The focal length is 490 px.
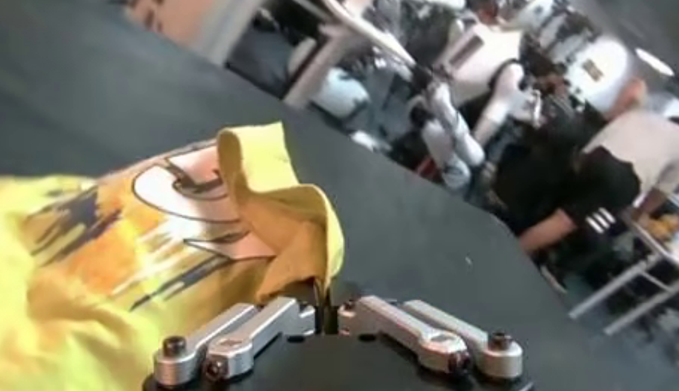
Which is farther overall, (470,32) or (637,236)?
(637,236)

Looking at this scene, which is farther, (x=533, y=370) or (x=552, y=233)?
(x=552, y=233)

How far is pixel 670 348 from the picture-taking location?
4014 mm

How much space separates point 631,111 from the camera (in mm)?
2891

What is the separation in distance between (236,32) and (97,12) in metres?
0.763

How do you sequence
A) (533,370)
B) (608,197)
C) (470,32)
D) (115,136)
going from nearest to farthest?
(115,136) → (533,370) → (470,32) → (608,197)

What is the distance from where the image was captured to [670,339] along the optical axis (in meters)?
4.004

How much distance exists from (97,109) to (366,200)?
1.069 ft

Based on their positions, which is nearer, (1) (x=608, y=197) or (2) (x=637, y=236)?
(1) (x=608, y=197)

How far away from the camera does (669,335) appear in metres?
4.012

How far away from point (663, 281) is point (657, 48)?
4.040m

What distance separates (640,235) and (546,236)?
62.2 centimetres

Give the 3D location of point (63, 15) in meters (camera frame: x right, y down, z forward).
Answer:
(-0.255, -0.165, 0.424)

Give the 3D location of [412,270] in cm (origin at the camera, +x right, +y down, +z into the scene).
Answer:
(7.9, 8.2, 54.9)

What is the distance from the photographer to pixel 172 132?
0.419 m

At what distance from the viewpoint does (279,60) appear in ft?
11.110

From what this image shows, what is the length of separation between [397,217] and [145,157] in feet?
1.121

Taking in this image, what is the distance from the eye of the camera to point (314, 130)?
633mm

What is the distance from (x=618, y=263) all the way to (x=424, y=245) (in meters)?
3.464

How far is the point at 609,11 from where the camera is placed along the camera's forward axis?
251.25 inches

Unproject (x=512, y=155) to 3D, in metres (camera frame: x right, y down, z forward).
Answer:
(1.163, -0.271, 3.400)

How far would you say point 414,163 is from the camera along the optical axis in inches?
93.32

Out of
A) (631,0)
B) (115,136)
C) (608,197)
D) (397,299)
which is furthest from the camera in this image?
(631,0)
